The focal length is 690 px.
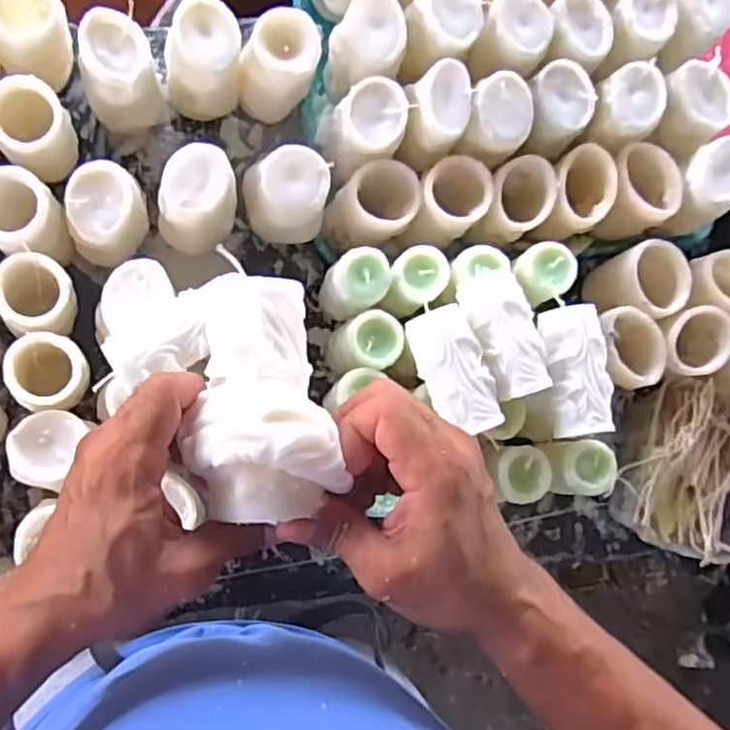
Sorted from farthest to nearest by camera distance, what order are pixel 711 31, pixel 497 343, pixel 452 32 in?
pixel 711 31 → pixel 452 32 → pixel 497 343

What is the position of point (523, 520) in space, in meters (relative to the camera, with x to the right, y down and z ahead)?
(0.156, 0.164, 0.732)

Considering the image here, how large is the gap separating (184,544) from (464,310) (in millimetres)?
363

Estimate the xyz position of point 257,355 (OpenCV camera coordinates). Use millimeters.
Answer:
(-54, -3, 327)

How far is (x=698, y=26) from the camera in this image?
2.424ft

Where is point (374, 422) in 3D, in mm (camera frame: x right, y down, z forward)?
(2, 28, 324)

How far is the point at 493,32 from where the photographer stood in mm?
676

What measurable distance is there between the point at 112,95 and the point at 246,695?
1.634 ft

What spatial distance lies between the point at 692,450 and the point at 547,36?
1.362 ft

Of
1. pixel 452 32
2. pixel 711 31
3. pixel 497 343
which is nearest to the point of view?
pixel 497 343

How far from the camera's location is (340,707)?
1.009 feet

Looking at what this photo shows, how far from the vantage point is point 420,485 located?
1.033ft

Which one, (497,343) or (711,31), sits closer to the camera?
(497,343)

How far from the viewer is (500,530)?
34.0 cm

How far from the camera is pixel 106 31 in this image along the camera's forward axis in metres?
0.563

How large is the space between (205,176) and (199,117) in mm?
120

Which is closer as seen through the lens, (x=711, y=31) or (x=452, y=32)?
(x=452, y=32)

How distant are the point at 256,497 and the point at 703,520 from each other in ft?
1.790

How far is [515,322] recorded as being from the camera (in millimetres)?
597

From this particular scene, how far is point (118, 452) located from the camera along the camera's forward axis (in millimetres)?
298

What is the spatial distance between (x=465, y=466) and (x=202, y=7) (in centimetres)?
47.5

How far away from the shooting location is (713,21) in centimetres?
73.7
